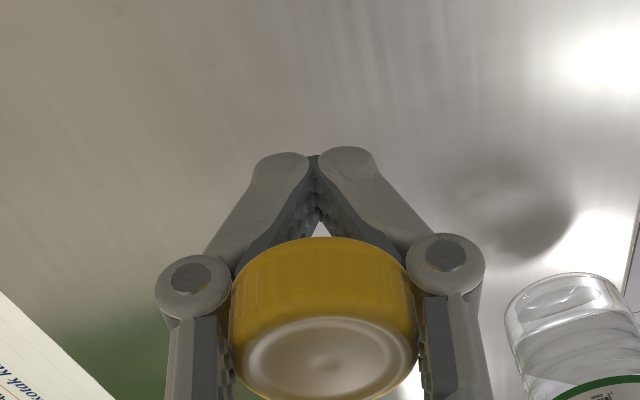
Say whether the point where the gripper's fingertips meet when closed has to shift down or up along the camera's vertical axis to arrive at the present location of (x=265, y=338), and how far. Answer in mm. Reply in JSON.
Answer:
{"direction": "down", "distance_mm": 20}

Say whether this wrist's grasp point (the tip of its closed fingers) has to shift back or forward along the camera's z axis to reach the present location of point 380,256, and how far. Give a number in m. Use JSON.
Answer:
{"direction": "back", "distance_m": 0.029}

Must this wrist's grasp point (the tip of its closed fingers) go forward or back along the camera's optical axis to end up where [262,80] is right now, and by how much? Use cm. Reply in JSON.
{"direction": "forward", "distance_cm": 10.1}

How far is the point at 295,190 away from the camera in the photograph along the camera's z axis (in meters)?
0.11

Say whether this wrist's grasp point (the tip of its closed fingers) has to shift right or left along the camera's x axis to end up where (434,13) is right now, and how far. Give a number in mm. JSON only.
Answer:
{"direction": "right", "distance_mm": 42}

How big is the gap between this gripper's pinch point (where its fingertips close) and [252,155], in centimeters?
12.8

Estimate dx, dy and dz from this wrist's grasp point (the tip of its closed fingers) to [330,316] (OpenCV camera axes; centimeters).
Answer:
(0.2, 1.7, -3.7)

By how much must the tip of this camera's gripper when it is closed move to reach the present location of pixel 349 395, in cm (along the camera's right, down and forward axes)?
(0.6, 3.3, -2.2)

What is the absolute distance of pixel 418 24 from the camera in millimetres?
208

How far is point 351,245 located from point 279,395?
2.9 cm

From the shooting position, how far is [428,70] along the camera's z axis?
0.723 ft

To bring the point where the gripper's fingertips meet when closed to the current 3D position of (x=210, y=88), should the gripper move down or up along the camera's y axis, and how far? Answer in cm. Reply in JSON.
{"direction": "up", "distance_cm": 4.3}

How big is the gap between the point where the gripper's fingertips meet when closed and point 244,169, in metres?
0.13

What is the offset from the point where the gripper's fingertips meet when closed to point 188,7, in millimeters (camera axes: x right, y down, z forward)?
(-45, -68, 81)

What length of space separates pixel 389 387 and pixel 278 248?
0.099ft

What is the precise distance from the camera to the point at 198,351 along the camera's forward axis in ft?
0.28

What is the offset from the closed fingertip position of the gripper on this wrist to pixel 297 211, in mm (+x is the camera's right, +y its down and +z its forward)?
(-4, 2, -10)

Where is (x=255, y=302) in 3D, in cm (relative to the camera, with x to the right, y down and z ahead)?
(-1.0, 1.5, 8.6)

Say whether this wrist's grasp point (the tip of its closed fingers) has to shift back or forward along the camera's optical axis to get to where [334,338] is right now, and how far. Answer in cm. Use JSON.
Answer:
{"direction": "back", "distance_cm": 3.3}

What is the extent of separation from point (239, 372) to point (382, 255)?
0.03 metres
